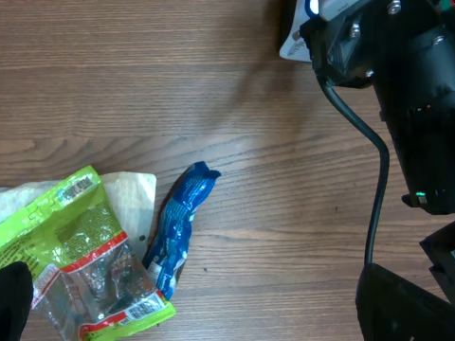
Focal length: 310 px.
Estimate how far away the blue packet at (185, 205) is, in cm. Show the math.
Actual size ~ 15.1 cm
Endpoints: (154, 282), (203, 162)
Apparent size = sqrt((203 - 154)**2 + (282 - 162)**2) = 130 px
Depth = focal length * actual size / apparent size = 310 * 15.1 / 130 = 36.0 cm
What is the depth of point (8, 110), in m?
0.375
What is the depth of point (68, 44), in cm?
38.1
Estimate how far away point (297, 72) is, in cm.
40.0
